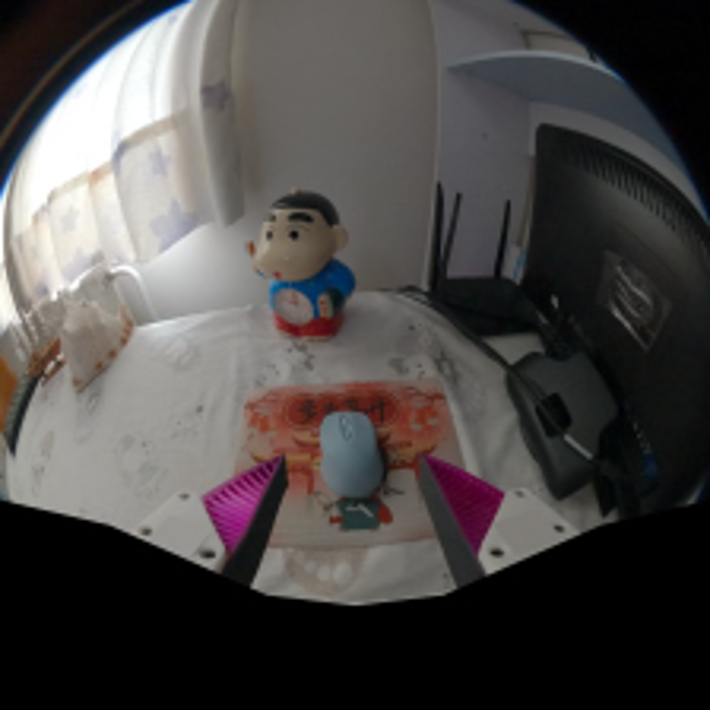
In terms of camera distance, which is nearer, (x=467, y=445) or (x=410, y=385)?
(x=467, y=445)

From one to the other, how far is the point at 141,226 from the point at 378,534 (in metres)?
0.685

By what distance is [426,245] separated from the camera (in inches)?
26.63

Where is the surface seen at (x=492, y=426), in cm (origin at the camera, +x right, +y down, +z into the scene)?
(17.9, 9.4, 32.2)

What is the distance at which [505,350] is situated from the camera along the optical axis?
42.1cm

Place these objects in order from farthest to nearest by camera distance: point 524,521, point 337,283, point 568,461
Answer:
point 337,283
point 568,461
point 524,521

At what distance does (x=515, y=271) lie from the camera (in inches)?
25.02

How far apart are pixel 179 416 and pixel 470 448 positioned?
1.275 feet

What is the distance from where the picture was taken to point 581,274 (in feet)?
0.781

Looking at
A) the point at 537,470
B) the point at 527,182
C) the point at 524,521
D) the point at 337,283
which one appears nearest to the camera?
the point at 524,521

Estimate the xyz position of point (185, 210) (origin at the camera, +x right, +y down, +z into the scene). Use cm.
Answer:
(-40.1, -33.8, 49.5)

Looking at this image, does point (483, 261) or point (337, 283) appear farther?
point (483, 261)

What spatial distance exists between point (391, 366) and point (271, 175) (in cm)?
50.0

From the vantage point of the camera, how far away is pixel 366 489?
0.842 ft

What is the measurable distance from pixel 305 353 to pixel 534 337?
1.351 ft

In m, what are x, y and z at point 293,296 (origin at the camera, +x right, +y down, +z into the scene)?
(-0.087, -0.081, 0.377)

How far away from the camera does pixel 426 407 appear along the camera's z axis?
1.128 ft

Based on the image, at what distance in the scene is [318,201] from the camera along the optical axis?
0.317 metres

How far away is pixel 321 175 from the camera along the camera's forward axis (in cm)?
53.1

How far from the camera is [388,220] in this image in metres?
0.625

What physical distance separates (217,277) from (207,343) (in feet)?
1.083

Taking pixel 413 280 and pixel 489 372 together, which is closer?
pixel 489 372

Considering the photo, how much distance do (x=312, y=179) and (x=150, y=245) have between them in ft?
1.300
